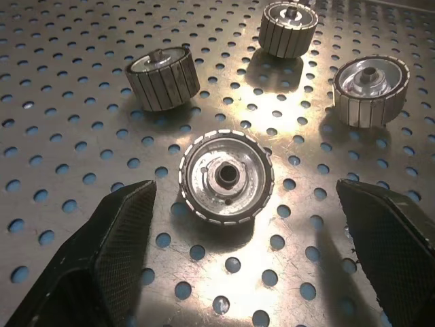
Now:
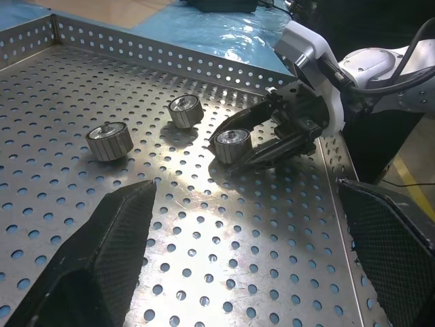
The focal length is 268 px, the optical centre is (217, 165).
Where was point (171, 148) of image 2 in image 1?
[256, 91]
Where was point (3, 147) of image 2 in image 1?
[17, 90]
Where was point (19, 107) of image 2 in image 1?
[41, 32]
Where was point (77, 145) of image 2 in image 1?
[117, 86]
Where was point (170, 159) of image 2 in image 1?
[256, 108]
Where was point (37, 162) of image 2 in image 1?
[59, 113]
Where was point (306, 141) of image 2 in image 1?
out of view
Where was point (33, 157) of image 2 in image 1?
[54, 106]
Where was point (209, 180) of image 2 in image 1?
[322, 146]
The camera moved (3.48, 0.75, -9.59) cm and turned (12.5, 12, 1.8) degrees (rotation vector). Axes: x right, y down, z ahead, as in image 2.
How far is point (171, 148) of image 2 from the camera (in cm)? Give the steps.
Match in image 1: (256, 91)
Lens distortion: small
Corrected for the turn = (256, 91) rotated by (-12.5, -12, -1.8) degrees = (198, 151)
Shift in x = 198 - 171 = 27 px
Pixels from centre = 198 - 217 = -19 px
Depth = (focal length * move right - pixels from centre * move ahead) / shift = (268 * 3.48 - (-19) * (-9.59)) / 27 = (932.64 - 182.21) / 27 = 750.43 / 27 = 27.8 cm
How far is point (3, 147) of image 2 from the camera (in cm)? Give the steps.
Match in image 1: (17, 90)
Lens distortion: too large to triangulate
Depth by eye ≈ 23.5 cm
